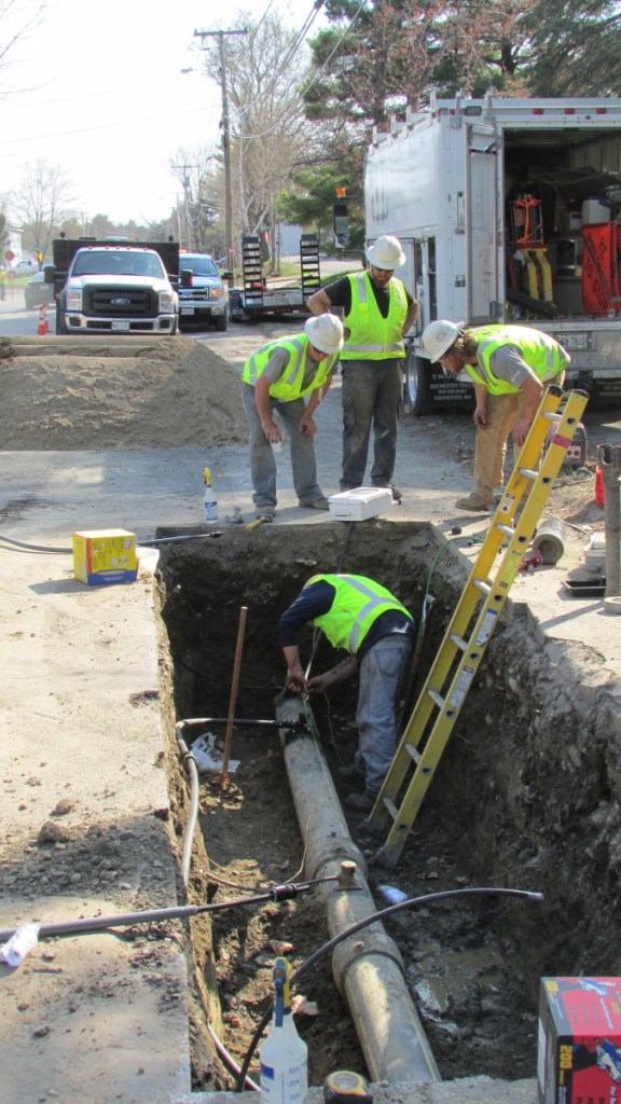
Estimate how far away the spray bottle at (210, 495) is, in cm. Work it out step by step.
Opposite edges: (208, 468), (208, 522)
True span: about 39.8 cm
Span in pixels = 522 - 468 = 54 px
Focal length: about 1080 px
Distance from the camera = focal length * true span / span in pixels = 1080 * 39.8 / 54 = 796.0 cm
